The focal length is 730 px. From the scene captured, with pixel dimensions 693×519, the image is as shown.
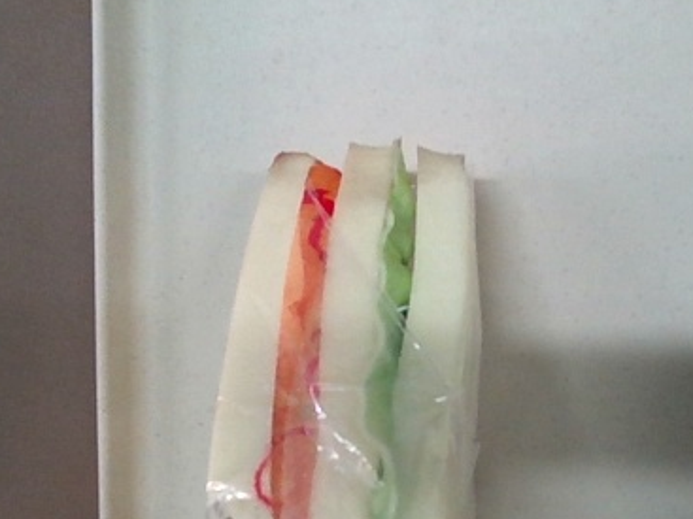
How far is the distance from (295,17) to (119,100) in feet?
0.18

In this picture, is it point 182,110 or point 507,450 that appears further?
point 182,110

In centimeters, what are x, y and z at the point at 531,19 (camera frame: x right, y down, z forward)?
(4.6, -5.9, 18.3)

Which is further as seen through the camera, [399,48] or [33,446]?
[33,446]

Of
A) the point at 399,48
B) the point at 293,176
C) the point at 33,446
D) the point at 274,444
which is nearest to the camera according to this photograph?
the point at 274,444

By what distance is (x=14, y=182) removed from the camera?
0.755ft

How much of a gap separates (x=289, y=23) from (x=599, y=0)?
3.10 inches

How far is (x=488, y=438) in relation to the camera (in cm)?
18.9

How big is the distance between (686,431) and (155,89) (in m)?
0.17

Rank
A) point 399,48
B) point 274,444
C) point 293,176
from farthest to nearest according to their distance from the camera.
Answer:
point 399,48 > point 293,176 > point 274,444

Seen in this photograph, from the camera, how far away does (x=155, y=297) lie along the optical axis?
214 mm

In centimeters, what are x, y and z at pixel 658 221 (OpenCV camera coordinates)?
(7.7, -0.9, 17.7)

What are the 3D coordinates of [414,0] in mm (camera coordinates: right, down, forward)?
(18, -65, 191)

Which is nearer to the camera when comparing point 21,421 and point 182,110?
point 182,110

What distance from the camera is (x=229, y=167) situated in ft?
0.68

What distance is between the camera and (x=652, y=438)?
17.8 cm

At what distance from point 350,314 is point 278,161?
46 millimetres

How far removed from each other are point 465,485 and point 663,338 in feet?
0.23

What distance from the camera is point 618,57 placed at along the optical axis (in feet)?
0.58

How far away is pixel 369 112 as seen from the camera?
0.20 m

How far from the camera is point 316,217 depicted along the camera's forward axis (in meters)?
0.16

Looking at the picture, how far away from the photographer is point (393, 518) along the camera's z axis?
0.13 meters

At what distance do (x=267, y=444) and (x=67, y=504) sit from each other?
13.3 centimetres
